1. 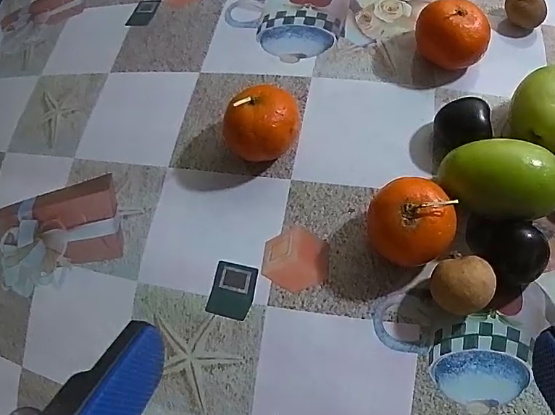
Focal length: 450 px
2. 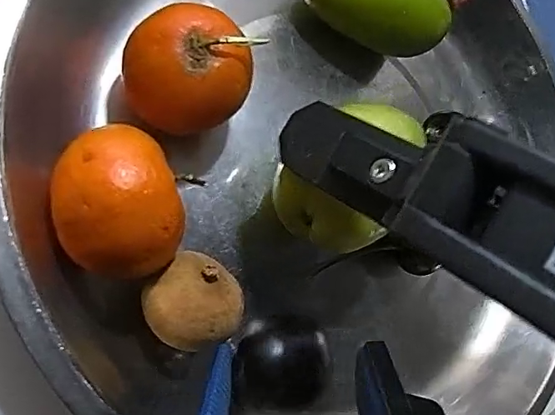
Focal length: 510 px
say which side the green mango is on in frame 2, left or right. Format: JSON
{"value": "right"}

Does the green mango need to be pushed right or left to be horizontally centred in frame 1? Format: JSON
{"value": "left"}

